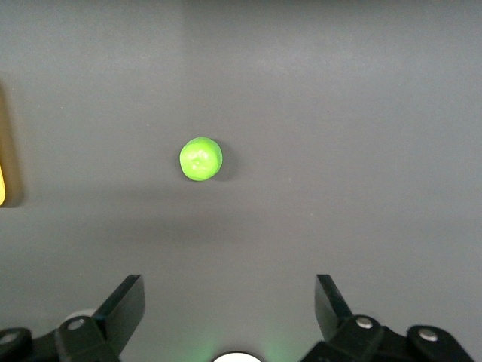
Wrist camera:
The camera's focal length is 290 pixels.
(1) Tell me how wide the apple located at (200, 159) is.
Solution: About 8.0 centimetres across.
